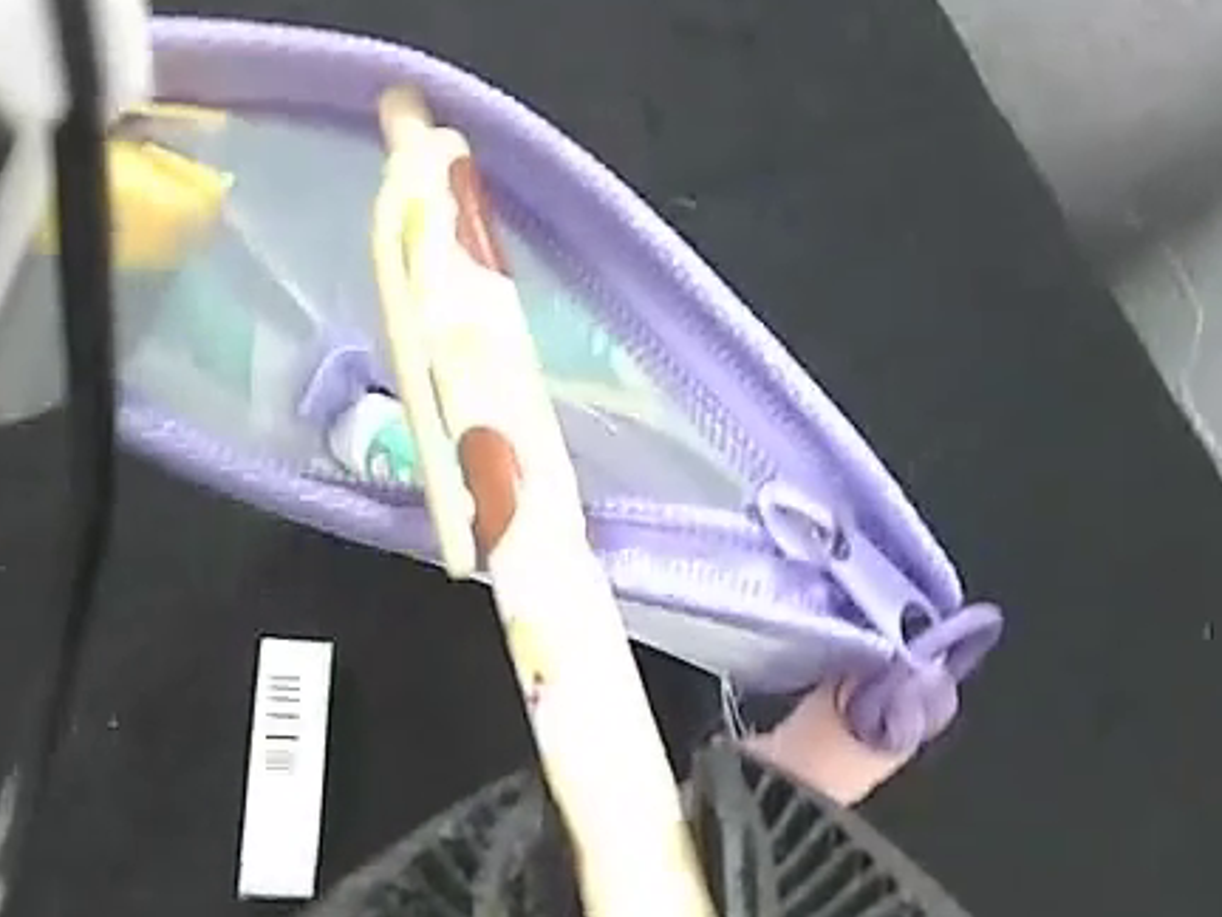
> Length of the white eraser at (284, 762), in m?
0.061
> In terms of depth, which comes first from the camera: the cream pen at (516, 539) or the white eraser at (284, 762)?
cream pen
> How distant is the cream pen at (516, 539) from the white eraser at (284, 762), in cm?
19.7
